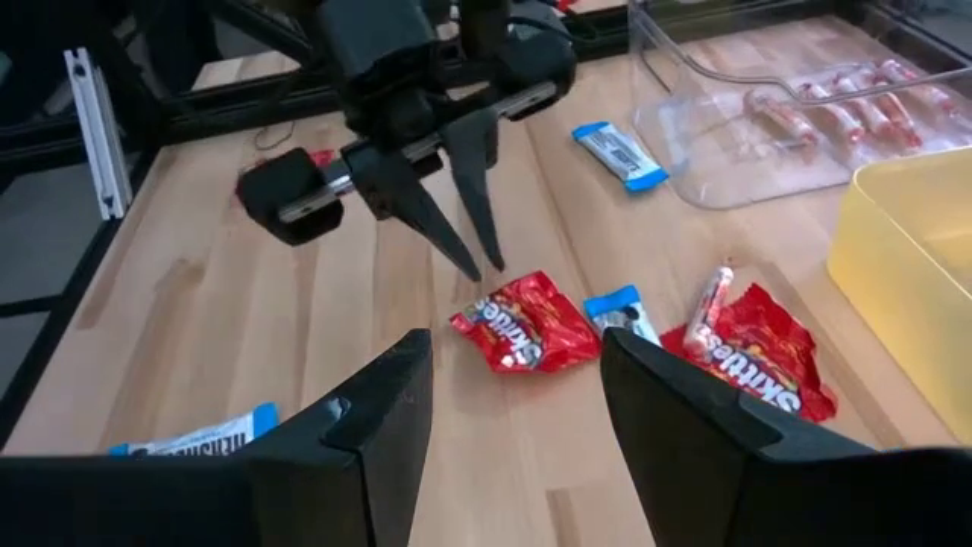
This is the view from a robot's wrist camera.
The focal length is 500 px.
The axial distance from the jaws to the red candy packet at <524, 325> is 0.167 metres.
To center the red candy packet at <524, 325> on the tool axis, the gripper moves 0.014 metres to the right and 0.078 metres down.
